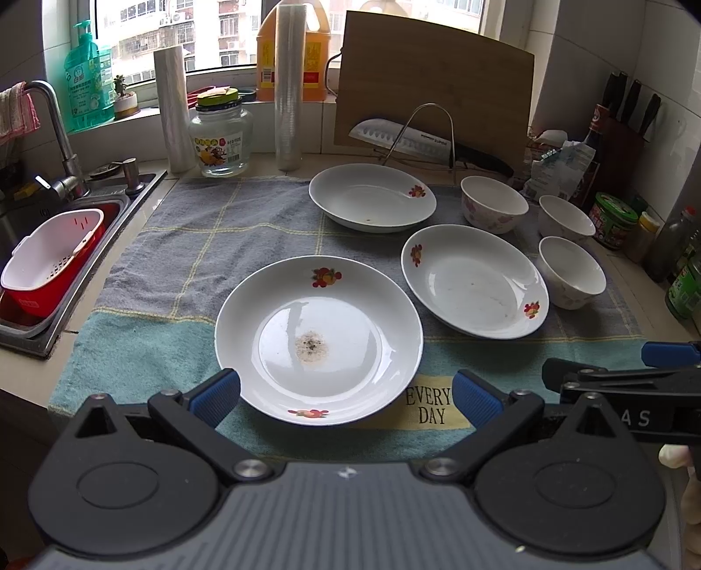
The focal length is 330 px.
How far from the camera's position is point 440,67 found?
0.439 m

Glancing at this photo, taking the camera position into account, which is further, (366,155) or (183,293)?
(366,155)

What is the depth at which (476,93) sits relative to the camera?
0.459m

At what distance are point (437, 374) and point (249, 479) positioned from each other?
10.30 inches

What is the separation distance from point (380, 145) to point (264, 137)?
238 millimetres

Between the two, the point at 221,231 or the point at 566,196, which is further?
the point at 566,196

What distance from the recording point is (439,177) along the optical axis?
564 mm

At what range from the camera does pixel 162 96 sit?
42.6 cm

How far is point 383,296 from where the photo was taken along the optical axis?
1.060 feet

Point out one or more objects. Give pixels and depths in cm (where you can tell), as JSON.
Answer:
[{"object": "red-and-white strainer basket", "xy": [48, 259]}, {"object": "jar", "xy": [221, 132], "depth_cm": 46.1}, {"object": "towel", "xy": [197, 246], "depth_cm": 39.0}]

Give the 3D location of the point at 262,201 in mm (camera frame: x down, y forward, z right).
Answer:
(-140, 465, -127)

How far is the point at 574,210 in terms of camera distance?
0.459 metres

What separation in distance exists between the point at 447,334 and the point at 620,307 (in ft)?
1.062

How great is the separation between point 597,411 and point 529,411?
0.024 m

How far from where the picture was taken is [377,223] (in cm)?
43.6

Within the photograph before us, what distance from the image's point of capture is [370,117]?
484 millimetres

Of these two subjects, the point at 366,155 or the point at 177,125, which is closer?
the point at 177,125

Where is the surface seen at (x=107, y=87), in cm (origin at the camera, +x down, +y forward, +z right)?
(-47.1, 47.5, -54.6)
